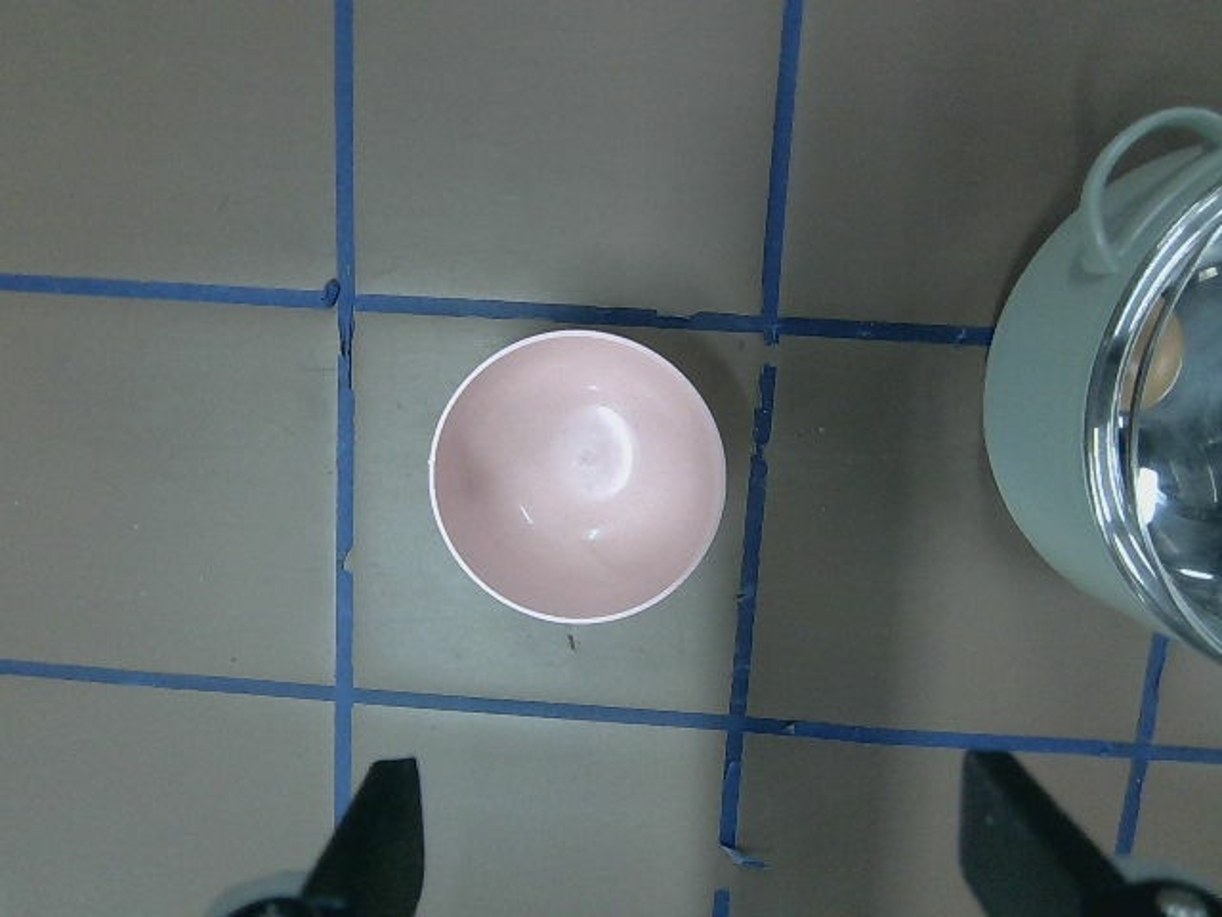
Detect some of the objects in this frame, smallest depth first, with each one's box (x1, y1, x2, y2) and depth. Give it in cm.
green pot with glass lid: [983, 109, 1222, 659], 36.7 cm
pink bowl: [430, 331, 726, 623], 50.4 cm

